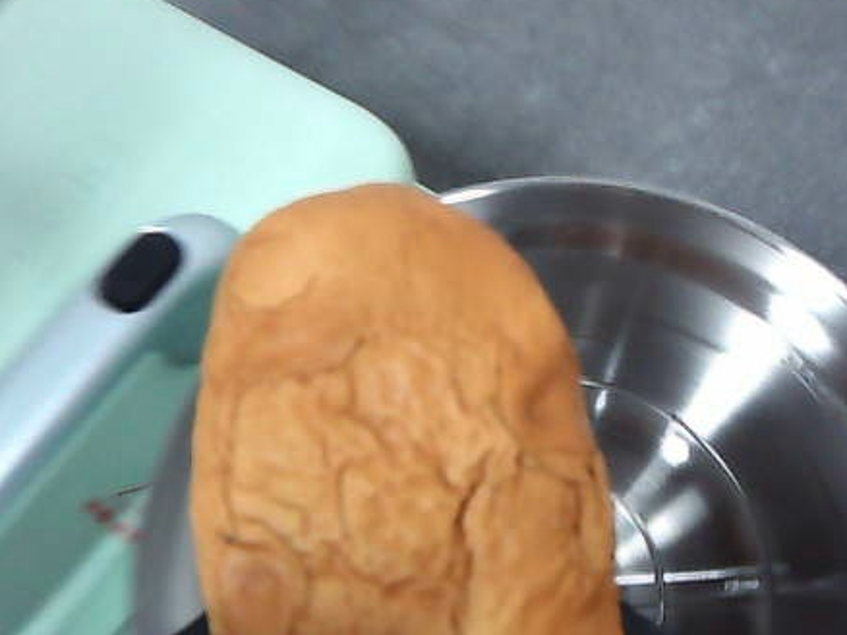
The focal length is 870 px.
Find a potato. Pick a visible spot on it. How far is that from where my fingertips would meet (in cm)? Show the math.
Where the fingertips would meet: at (422, 626), depth ≈ 12.3 cm
Potato: at (410, 558), depth ≈ 8.8 cm
Ahead = object depth − fingertip depth = 8.8 − 12.3 = -3.5 cm
Right of the fingertips ≈ -0.1 cm
Down from the fingertips ≈ -1.5 cm
Straight-line distance = √(ahead² + right² + down²) = √((-3.5)² + (-0.1)² + (-1.5)²) = 3.8 cm
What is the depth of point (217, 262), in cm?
21.0
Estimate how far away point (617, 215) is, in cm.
17.9
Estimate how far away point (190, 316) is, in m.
0.21
